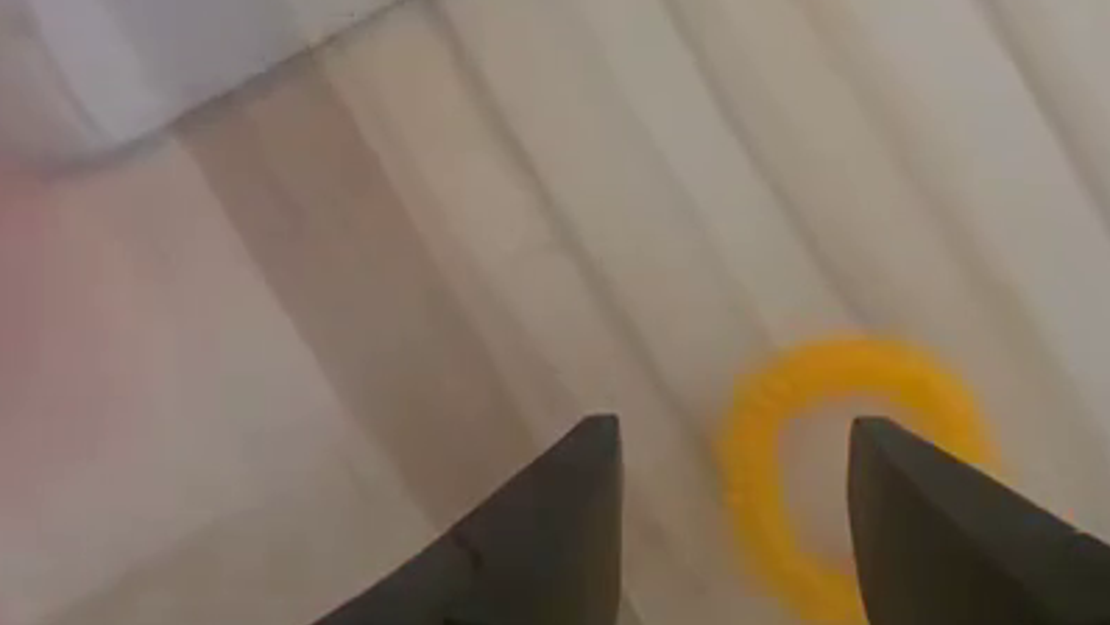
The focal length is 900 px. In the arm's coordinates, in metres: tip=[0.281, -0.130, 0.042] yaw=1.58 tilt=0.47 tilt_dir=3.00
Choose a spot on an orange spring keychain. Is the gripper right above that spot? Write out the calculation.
Orange spring keychain: pixel (843, 366)
Where the gripper would land: (684, 429)
Gap right in the picture: about 0.031 m
Gap up in the picture: about 0.013 m
Picture right, in the arm's axes = (cos(yaw), sin(yaw)) = (cos(1.58), sin(1.58)) = (-0.009, 1.000)
Picture up, in the arm's axes = (-sin(yaw), cos(yaw)) = (-1.000, -0.009)
Move = gap right * picture right + gap up * picture up = 0.031 * (-0.009, 1.000) + 0.013 * (-1.000, -0.009) = (-0.013, 0.031) m
Target = tip + move = (0.281, -0.130) + (-0.013, 0.031) = (0.268, -0.099) m
Length of the move = sqrt((-0.013)^2 + 0.031^2) = 0.034 m
Lined up (within 0.02 m)? 0.034 >= 0.02, so no
